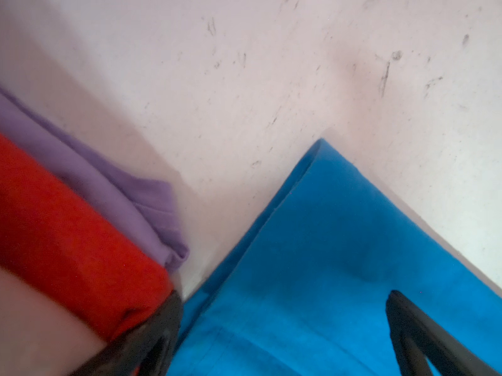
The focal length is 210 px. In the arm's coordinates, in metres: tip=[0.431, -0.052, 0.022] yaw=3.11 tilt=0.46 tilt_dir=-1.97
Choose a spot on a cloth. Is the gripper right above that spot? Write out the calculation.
Cloth: pixel (286, 312)
Where the gripper would land: (277, 294)
Error right in the image ≈ 0.005 m
Error up in the image ≈ -0.009 m
Image right, in the arm's axes = (cos(yaw), sin(yaw)) = (cos(3.11), sin(3.11)) = (-1.000, 0.032)
Image up, in the arm's axes = (-sin(yaw), cos(yaw)) = (-0.032, -1.000)
Move = error right × image right + error up × image up = 0.005 × (-1.000, 0.032) + (-0.009) × (-0.032, -1.000) = (-0.005, 0.009) m
Goal = tip + move = (0.431, -0.052) + (-0.005, 0.009) = (0.426, -0.043) m
Length of the move = √((-0.005)² + 0.009²) = 0.010 m
Lined up (within 0.02 m)? 0.010 < 0.02, so yes
